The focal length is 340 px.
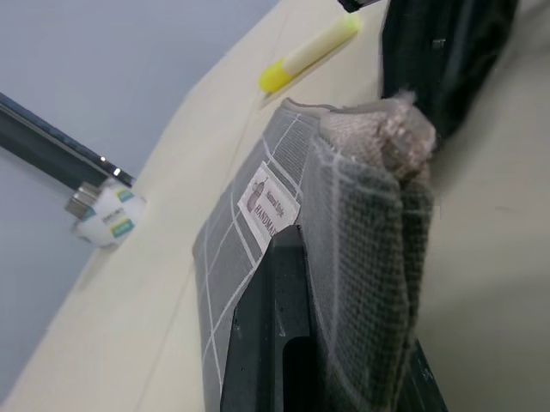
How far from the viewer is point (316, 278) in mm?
61

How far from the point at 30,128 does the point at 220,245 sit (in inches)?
30.52

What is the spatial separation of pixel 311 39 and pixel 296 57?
0.020 metres

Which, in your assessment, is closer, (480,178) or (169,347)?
(480,178)

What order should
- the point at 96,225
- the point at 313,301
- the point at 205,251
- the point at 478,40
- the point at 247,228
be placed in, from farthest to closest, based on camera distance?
the point at 96,225 > the point at 205,251 > the point at 247,228 > the point at 478,40 > the point at 313,301

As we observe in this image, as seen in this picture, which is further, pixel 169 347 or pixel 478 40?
pixel 169 347

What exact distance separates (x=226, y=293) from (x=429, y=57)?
118 millimetres

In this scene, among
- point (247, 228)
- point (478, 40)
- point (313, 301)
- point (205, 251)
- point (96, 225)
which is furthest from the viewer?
point (96, 225)

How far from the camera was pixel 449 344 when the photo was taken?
8.8cm

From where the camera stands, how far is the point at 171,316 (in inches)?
9.04

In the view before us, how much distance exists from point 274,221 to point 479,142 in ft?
0.252

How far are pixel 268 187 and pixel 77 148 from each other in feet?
2.565

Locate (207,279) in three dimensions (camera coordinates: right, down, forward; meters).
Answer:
(-0.035, 0.037, 0.177)

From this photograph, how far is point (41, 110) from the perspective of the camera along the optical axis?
749 mm

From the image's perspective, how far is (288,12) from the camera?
0.528 m

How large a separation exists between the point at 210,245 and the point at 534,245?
146 mm

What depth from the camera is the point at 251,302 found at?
0.213ft

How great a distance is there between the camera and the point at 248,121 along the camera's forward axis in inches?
14.06

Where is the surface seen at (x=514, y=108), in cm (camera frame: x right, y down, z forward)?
(8.0, -3.3, 11.2)

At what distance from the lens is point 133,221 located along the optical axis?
0.445 meters

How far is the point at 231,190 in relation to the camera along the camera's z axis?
0.193 metres

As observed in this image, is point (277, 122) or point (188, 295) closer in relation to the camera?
point (277, 122)

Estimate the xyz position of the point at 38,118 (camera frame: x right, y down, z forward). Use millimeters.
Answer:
(-519, -196, 733)
